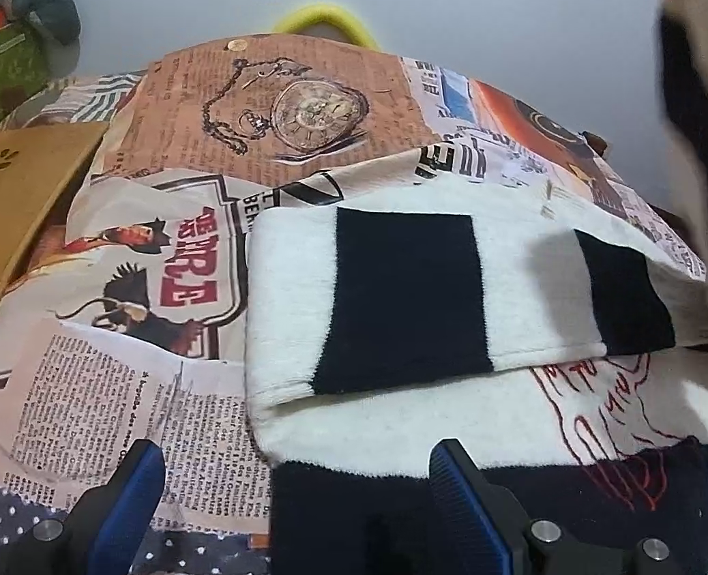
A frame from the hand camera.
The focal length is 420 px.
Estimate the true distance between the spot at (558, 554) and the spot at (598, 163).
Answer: Measured point to point, the spot at (558, 554) and the spot at (598, 163) are 0.722 metres apart.
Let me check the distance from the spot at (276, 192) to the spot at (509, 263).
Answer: The real-world distance between the spot at (276, 192) and the spot at (509, 263) is approximately 0.209 metres.
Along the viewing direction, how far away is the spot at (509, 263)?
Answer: The depth of the spot at (509, 263) is 0.292 metres.
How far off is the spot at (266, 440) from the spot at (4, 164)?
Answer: Taking depth into account, the spot at (4, 164) and the spot at (266, 440) are 0.588 metres apart.
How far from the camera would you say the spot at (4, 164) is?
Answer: From the viewpoint of this photo, the spot at (4, 164) is 0.437 metres away.
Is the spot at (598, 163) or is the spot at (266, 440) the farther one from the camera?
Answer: Between the spot at (598, 163) and the spot at (266, 440), the object deeper in the scene is the spot at (598, 163).
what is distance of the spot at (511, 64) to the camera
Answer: In this image, the depth of the spot at (511, 64) is roughly 1.331 metres.
